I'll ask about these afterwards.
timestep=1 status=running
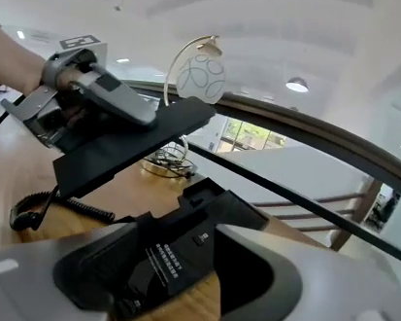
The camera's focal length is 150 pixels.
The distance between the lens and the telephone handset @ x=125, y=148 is 128 millimetres.
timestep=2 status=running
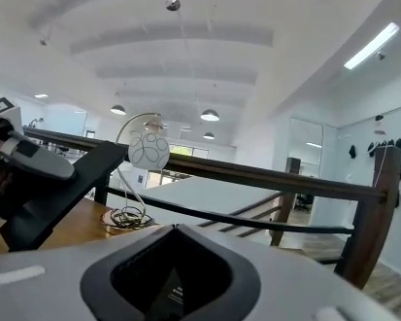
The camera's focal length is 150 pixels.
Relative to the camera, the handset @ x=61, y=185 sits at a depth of 121 millimetres.
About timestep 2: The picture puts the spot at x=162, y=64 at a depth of 3906 millimetres.
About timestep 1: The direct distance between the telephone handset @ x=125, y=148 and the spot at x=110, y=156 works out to 17 millimetres.
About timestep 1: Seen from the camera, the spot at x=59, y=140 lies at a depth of 128 millimetres.
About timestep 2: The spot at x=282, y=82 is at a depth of 2413 millimetres.
